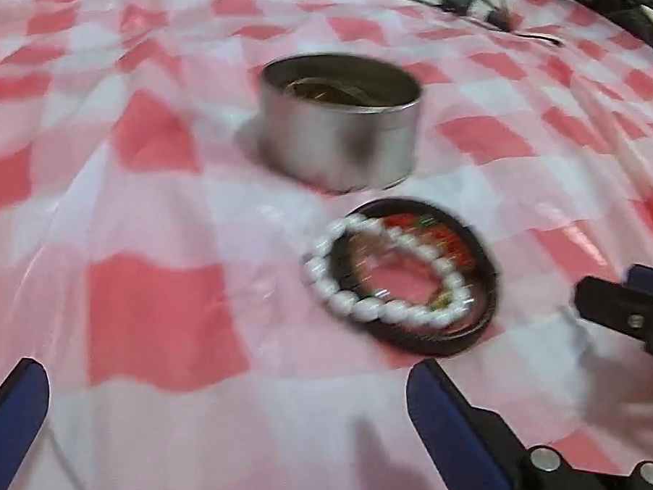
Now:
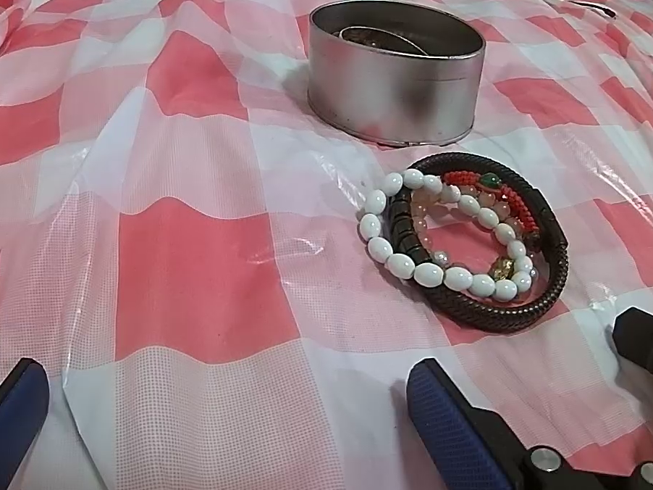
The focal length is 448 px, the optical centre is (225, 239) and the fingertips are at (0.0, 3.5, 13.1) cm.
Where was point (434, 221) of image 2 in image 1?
[375, 260]
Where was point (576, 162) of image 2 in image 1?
[513, 194]
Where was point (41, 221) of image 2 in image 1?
[18, 268]
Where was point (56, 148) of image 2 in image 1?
[28, 201]
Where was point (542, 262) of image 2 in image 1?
[478, 290]
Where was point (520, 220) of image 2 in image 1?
[456, 255]
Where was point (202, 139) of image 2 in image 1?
[161, 195]
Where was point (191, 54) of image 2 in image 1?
[151, 112]
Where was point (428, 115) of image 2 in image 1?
[370, 162]
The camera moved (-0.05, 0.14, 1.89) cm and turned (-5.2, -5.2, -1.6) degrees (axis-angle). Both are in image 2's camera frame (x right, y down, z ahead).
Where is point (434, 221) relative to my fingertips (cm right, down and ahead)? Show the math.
Match in image 1: (375, 260)
Lens distortion: too large to triangulate
Depth ≈ 16.6 cm
Right of the camera ≈ 8.4 cm
Down from the camera ≈ -0.7 cm
From the fingertips = (right, down, depth) - fingertips = (8.4, -0.7, 16.6) - (0.0, 3.5, 13.1) = (8.4, -4.2, 3.5) cm
Would the fingertips close on that exact spot? no
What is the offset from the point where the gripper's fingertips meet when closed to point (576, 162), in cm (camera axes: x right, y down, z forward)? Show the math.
Match in image 1: (513, 194)
Lens distortion: too large to triangulate
Depth ≈ 18.1 cm
Right of the camera ≈ 18.7 cm
Down from the camera ≈ -4.1 cm
From the fingertips = (right, down, depth) - fingertips = (18.7, -4.1, 18.1) - (0.0, 3.5, 13.1) = (18.7, -7.6, 5.0) cm
Would the fingertips close on that exact spot? no
